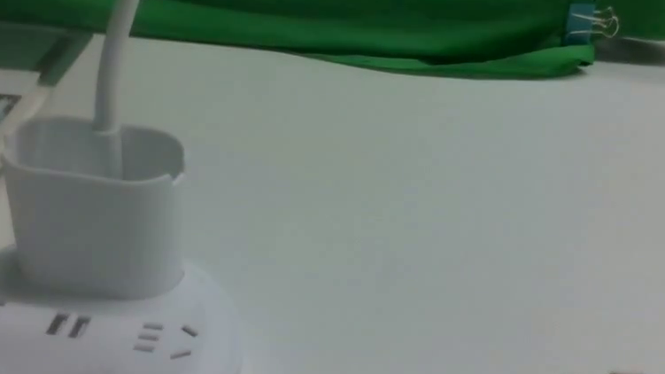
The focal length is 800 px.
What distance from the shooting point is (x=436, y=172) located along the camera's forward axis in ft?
1.68

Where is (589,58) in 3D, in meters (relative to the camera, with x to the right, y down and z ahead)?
(0.205, -0.103, 0.659)

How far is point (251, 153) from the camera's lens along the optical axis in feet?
1.66

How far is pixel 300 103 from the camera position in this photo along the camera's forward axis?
0.58 m

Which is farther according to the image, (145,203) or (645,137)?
(645,137)

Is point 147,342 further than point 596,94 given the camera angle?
No

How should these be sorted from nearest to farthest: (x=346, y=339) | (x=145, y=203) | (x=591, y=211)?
1. (x=145, y=203)
2. (x=346, y=339)
3. (x=591, y=211)

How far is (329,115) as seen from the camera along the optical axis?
22.32 inches

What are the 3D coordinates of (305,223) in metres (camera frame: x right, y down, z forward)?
(-0.015, 0.020, 0.446)

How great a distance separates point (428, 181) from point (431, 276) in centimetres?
9.9

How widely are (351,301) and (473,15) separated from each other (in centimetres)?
34.4

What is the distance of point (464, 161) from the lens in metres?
0.53

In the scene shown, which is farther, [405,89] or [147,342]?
[405,89]

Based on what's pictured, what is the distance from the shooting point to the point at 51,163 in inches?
12.88

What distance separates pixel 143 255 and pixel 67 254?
0.03m

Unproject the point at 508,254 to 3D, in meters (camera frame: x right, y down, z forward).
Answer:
(0.096, 0.037, 0.441)

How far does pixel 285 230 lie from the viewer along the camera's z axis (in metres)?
0.44

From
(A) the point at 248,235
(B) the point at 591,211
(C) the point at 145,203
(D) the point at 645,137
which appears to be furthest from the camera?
(D) the point at 645,137

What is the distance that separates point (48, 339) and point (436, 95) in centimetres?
38.7

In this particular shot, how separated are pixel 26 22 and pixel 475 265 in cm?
42.5

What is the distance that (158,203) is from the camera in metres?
0.30

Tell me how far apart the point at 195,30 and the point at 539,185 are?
307 millimetres

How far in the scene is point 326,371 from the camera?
1.135ft
